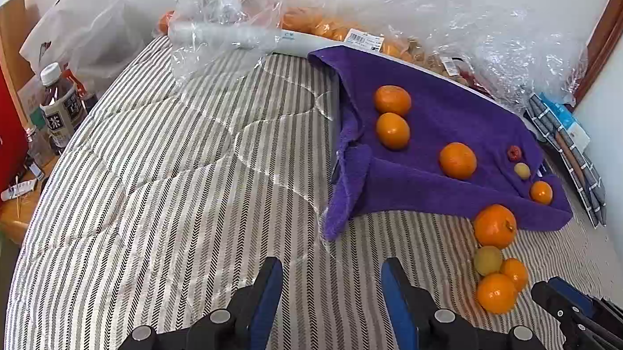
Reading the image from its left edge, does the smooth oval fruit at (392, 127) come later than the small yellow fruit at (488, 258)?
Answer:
no
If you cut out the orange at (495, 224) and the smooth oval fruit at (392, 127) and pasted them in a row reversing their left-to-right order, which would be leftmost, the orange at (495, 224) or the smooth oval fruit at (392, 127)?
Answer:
the orange
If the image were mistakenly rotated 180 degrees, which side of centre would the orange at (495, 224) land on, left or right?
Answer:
left
